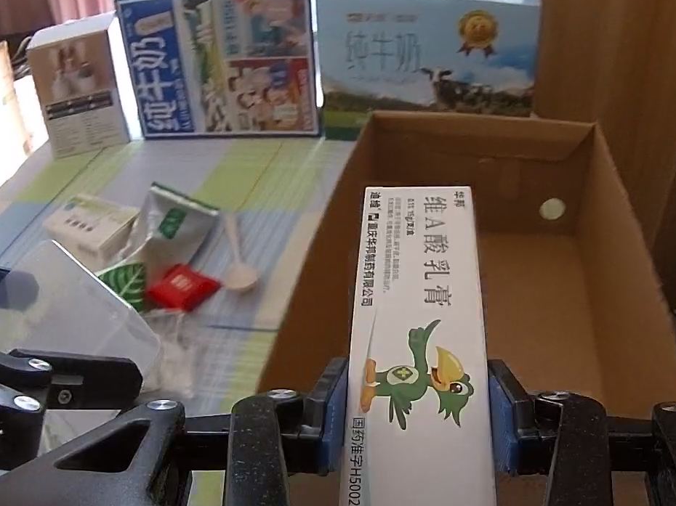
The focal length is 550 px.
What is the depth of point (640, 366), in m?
0.315
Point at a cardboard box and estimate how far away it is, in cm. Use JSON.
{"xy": [440, 49], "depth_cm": 62.1}
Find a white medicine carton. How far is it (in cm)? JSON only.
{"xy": [416, 462], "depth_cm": 11.5}
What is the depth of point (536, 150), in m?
0.493
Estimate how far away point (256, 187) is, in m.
0.633
